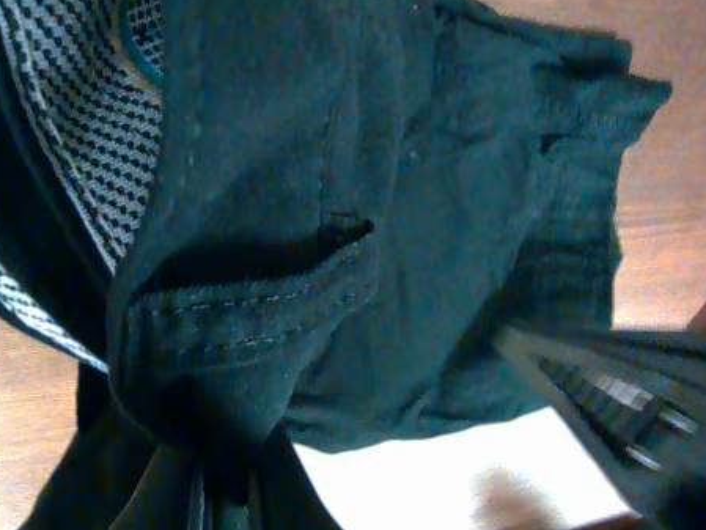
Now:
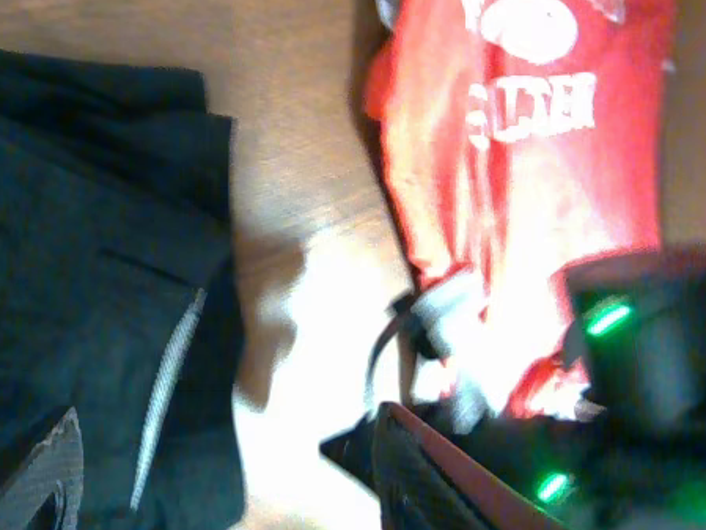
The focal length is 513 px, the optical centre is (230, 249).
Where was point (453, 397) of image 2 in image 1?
out of view
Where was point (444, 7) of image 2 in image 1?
out of view
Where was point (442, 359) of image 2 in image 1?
out of view
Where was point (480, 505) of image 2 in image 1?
on the gripper
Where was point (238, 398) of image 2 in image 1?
hidden
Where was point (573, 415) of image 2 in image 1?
out of view
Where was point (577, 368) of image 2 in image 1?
out of view
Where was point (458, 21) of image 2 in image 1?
out of view
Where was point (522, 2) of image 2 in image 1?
out of view
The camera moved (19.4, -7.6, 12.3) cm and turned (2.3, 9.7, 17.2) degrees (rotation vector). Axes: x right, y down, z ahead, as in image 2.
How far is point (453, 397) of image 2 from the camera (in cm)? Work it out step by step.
In image 1: out of view, so can't triangulate
Depth by eye ≈ 26.4 cm
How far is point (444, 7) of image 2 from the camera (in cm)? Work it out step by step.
In image 1: out of view, so can't triangulate
Depth by eye ≈ 34.3 cm
